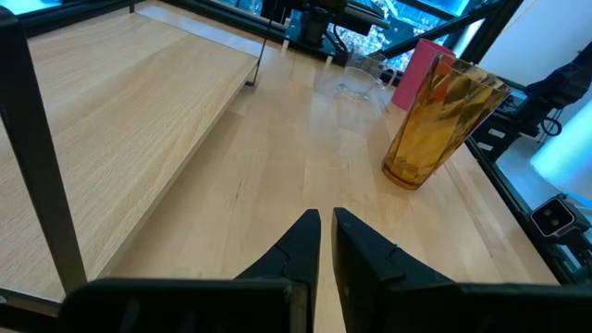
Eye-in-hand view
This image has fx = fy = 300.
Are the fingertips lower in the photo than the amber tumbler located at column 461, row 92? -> Yes.
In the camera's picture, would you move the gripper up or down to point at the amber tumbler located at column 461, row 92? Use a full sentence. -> In my own camera frame, to point at the amber tumbler I have to go up.
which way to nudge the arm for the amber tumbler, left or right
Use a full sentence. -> Compared with the jaws, the amber tumbler is off to the right.
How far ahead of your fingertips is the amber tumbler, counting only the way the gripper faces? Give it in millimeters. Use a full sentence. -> The amber tumbler lies ahead of the gripper tips, along the gripper axis, by 232 mm.
